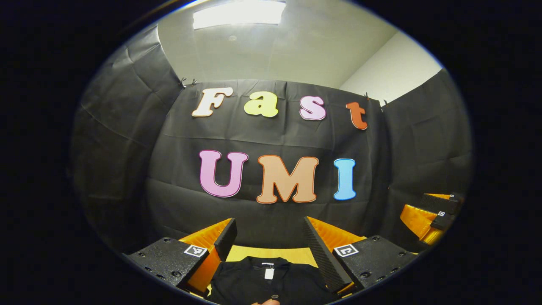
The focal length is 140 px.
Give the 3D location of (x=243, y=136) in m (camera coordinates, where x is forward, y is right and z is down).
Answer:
(0.748, -0.156, -0.113)

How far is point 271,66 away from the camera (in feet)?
5.383

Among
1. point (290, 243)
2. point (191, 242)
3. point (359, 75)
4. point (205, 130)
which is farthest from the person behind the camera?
point (359, 75)

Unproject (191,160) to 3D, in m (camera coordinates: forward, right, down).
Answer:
(0.703, -0.475, 0.045)

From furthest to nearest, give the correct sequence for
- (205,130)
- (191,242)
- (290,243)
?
(205,130) > (290,243) > (191,242)

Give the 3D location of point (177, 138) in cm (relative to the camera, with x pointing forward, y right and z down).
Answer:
(73.8, -62.5, -11.7)

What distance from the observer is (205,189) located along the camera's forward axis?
0.658 m

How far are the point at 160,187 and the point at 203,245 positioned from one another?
0.866m

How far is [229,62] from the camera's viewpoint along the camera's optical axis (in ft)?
4.977

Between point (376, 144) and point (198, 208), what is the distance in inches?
45.30

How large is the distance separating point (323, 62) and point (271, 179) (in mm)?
2007

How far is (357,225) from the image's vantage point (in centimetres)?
55.7

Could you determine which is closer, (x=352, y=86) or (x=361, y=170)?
(x=361, y=170)

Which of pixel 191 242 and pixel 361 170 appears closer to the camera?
pixel 191 242

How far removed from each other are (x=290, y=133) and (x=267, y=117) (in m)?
0.176

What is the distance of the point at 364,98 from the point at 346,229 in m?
1.070

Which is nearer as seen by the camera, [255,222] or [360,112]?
[255,222]

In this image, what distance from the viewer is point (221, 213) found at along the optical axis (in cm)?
61.7

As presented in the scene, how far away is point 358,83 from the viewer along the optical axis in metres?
1.346

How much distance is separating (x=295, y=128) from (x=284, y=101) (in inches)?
9.45

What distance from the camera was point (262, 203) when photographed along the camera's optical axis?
648 mm

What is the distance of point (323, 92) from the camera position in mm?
856

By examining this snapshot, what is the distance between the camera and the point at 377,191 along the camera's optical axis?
0.574m
